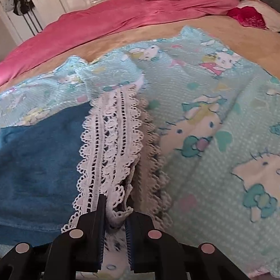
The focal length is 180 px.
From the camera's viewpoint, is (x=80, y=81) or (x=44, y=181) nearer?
(x=44, y=181)

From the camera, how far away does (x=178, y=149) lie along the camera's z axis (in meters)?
0.185

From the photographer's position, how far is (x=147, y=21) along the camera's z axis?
69.4cm

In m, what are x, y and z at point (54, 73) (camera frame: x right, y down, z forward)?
(-0.259, -0.217, 0.477)

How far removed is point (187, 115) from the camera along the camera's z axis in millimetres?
220

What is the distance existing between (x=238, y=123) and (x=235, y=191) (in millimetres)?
86

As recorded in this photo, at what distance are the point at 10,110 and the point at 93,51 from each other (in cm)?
34.2

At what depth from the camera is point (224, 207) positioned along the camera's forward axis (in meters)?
0.137

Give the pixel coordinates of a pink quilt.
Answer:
(145, 4)

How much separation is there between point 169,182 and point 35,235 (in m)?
0.156

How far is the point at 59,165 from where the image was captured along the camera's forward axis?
19.3cm

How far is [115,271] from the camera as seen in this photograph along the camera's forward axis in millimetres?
132

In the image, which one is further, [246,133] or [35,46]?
[35,46]

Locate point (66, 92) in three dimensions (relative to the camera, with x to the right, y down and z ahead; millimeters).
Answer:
(-165, -113, 368)

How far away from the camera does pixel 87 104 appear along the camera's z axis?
25.9 centimetres

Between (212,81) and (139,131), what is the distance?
0.613 ft

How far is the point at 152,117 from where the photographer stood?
0.764 feet

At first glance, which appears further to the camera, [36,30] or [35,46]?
[36,30]
